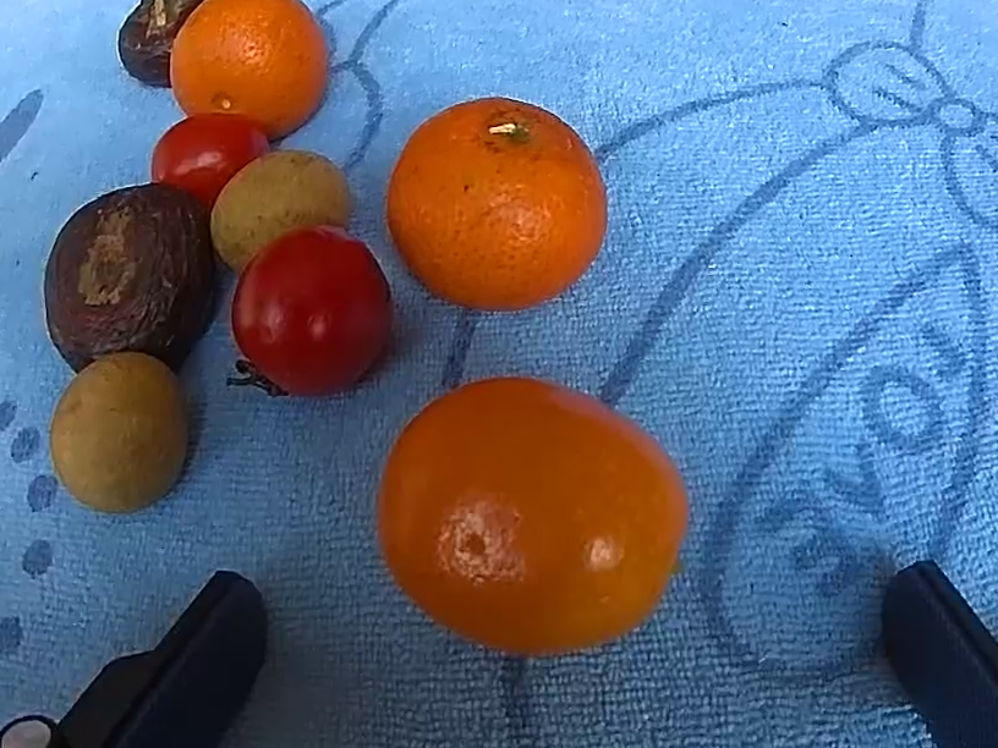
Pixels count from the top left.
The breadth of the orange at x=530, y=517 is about 0.04 metres.
